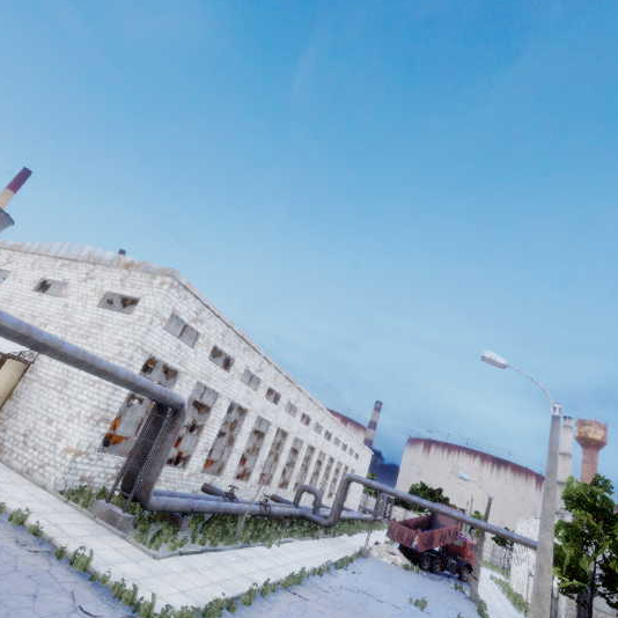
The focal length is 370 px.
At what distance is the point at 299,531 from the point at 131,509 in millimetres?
14367

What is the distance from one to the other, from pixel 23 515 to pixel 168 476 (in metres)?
11.5

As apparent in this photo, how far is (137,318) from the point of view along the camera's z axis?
19.5m

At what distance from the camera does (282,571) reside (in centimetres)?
1713

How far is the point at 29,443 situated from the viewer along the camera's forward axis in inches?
698

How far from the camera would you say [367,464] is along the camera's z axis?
70.5 meters

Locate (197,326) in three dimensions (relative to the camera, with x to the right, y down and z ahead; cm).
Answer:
(-681, 116, 2250)

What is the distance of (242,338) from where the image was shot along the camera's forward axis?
2675cm

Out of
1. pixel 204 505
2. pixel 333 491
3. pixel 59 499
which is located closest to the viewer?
pixel 59 499

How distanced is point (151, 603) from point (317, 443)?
121ft

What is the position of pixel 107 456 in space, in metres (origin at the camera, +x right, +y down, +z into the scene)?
(-9.94, 7.30, 18.20)

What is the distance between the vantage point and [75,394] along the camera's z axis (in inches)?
722

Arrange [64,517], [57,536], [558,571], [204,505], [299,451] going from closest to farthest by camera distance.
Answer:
[57,536] < [64,517] < [204,505] < [558,571] < [299,451]

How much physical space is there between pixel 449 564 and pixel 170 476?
27724mm

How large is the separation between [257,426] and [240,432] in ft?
134

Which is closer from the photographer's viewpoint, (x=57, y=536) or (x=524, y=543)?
(x=57, y=536)

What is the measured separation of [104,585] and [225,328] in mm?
16264

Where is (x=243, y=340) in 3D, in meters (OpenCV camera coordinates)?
(-4.81, 2.41, 27.13)

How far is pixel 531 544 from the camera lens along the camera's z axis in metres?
25.7

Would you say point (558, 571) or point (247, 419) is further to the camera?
point (247, 419)

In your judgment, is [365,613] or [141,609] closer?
[141,609]

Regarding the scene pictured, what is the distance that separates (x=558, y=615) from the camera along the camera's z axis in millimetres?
26386

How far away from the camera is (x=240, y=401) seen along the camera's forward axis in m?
28.0
